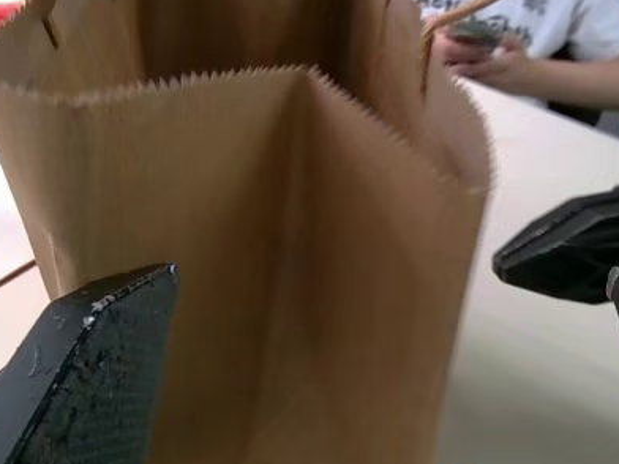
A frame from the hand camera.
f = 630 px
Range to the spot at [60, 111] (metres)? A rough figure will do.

0.09 m

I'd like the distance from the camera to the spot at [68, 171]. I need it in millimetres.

92 mm

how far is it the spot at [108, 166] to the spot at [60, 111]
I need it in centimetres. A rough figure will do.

1 cm

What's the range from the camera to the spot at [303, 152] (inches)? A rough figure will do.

5 in

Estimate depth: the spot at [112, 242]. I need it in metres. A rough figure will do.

0.10 m

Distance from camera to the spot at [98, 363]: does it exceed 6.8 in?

no

